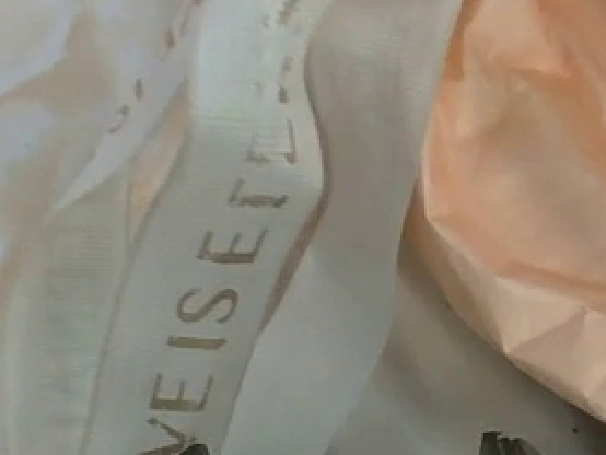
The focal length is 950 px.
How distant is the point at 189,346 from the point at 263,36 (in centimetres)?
4.7

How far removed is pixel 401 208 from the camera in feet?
0.518

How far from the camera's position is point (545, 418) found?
19.6 cm

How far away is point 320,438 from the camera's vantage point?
17.8 cm

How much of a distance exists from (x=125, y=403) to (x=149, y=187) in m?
0.034

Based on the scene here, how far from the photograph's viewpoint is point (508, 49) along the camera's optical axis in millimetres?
168

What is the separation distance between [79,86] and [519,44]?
0.286 ft

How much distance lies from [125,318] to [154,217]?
0.67 inches

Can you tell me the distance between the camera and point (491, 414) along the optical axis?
0.195 m

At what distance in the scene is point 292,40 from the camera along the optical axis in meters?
0.127

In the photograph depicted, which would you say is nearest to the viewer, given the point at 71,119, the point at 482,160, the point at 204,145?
the point at 204,145

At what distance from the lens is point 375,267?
0.546 feet

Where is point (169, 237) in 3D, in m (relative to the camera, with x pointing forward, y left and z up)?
(0.133, 0.018, -0.002)

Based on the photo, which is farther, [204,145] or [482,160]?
[482,160]

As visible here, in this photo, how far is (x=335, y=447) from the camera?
19.0cm

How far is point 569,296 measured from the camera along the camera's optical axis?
15.5cm

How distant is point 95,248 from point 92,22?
0.056 m

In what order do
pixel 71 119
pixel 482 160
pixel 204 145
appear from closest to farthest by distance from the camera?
1. pixel 204 145
2. pixel 482 160
3. pixel 71 119

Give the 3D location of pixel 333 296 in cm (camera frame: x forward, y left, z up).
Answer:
(16.9, -0.6, -1.3)

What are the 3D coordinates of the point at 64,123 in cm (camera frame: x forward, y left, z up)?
(19.5, 4.7, 2.0)

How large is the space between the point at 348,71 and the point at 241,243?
0.108ft

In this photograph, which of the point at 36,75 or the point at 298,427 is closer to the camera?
the point at 298,427

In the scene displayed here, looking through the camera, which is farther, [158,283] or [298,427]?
[298,427]
